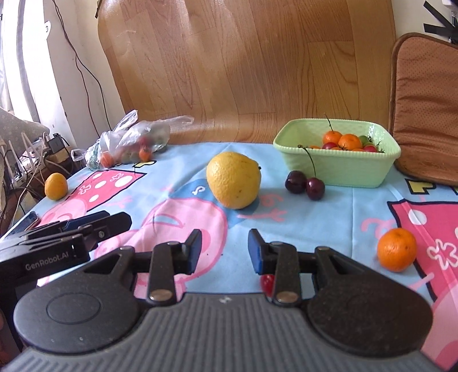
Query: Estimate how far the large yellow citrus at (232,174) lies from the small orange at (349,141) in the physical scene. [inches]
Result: 8.1 in
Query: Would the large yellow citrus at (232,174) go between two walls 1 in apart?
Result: Nope
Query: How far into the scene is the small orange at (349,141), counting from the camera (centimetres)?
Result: 28.5 cm
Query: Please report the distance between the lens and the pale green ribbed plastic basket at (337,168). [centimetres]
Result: 22.8 cm
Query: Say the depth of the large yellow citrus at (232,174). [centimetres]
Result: 21.6 cm
